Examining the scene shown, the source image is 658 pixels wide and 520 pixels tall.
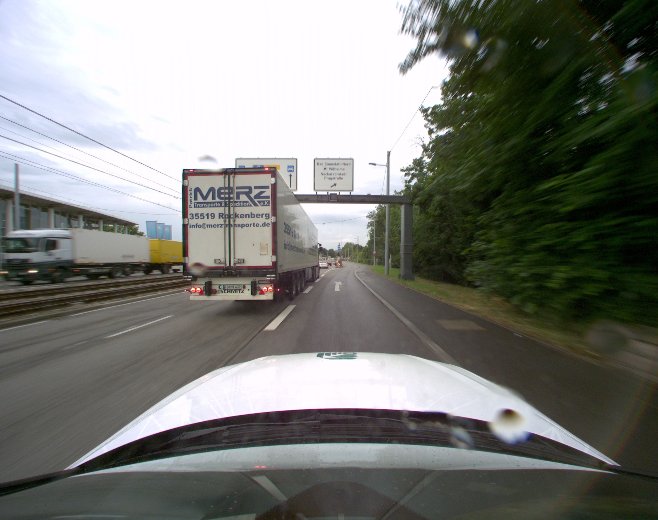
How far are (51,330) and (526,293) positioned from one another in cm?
1054

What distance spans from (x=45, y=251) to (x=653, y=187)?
27313 millimetres

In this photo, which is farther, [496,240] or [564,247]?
[496,240]

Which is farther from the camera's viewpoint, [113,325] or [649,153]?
[113,325]

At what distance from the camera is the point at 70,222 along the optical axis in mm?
39506

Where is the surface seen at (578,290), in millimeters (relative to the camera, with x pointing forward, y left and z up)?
(4060, -4038, -518)

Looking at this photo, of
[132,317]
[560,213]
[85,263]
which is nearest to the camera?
[560,213]

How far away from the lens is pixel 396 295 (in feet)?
31.6

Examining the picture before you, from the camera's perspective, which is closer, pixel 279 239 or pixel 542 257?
pixel 542 257

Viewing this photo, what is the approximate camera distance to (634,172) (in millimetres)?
3157

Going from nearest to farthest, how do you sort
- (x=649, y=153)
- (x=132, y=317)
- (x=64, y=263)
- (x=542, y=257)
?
(x=649, y=153) < (x=542, y=257) < (x=132, y=317) < (x=64, y=263)

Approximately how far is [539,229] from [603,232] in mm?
1660

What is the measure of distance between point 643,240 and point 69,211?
5375 cm

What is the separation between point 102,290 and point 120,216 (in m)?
49.2

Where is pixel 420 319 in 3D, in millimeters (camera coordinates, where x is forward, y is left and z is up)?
(5786, -2031, -1418)

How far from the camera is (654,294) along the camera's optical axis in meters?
3.49

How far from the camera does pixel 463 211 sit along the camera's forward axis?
10789 millimetres

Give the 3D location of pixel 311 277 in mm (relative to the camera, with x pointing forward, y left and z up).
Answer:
(16800, 1526, -1274)

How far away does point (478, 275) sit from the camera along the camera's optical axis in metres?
7.17

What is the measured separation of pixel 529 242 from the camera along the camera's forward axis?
5.04 metres

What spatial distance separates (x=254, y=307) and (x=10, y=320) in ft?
19.2

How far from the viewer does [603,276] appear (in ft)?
13.1

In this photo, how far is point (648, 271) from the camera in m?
3.90
